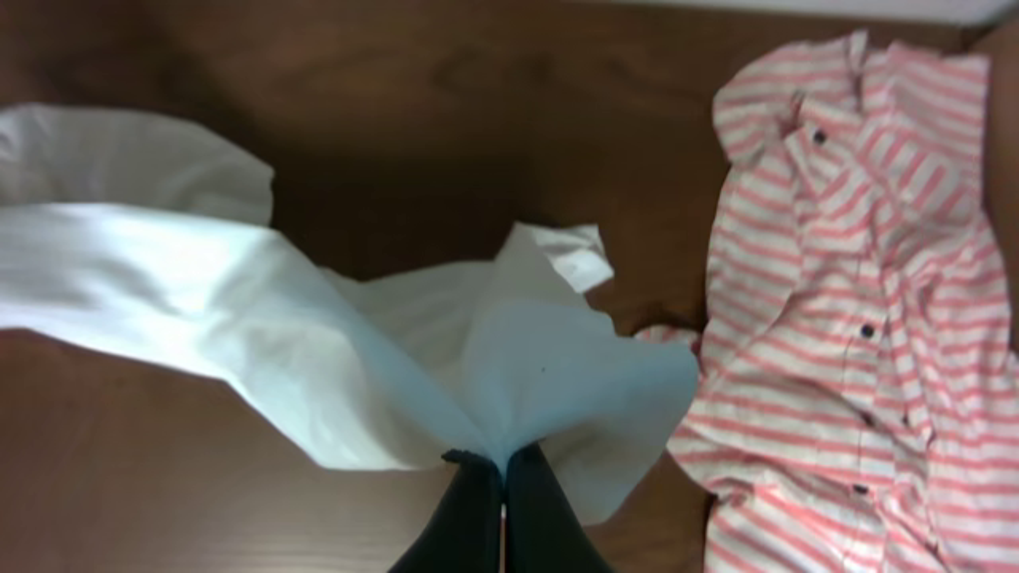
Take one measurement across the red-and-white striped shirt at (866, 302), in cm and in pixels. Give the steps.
Real span ≈ 25.6 cm
Edge pixels: (709, 302), (1007, 302)
Span in the image = 1007 - 709 = 298 px
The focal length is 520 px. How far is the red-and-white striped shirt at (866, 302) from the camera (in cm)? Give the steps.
Distance from the camera = focal length · real span / span in the image = 520 · 25.6 / 298 = 44.7 cm
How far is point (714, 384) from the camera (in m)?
0.422
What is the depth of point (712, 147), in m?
0.492
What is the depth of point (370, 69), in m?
0.471
